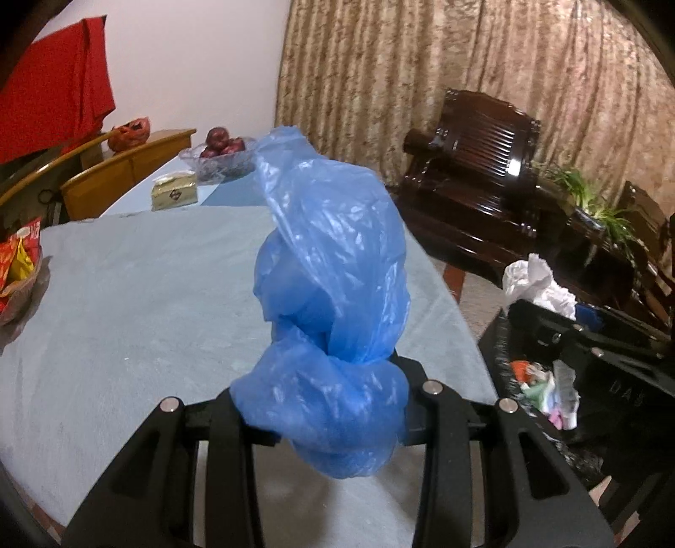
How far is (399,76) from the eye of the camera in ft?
5.10

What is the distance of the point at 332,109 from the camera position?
1.92 meters

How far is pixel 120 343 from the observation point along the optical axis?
0.787 feet

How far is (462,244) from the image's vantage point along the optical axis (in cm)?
123.0

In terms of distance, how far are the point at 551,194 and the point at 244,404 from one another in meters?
1.36

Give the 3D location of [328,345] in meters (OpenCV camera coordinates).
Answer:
(-0.004, 0.021, 0.078)

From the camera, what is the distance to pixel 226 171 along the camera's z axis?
25.43 inches

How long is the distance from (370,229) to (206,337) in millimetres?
277

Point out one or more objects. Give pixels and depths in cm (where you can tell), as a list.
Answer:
- open black trash bin [544, 392]: 28.6 cm
- dark wooden armchair [473, 176]: 148.9 cm
- green potted plant [591, 202]
- blue plastic bag [333, 303]: 7.2 cm

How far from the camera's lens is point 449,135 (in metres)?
1.46

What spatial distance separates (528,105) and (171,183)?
6.971 feet

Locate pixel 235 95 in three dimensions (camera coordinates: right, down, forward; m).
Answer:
(-0.855, -1.488, 1.621)

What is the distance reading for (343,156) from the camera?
7.020ft

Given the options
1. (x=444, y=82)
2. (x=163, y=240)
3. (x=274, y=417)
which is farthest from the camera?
(x=444, y=82)

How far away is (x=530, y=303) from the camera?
118 millimetres

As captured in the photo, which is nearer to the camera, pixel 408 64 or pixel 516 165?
pixel 516 165

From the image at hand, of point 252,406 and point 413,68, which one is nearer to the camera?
point 252,406

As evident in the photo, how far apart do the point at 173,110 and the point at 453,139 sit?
1921 millimetres
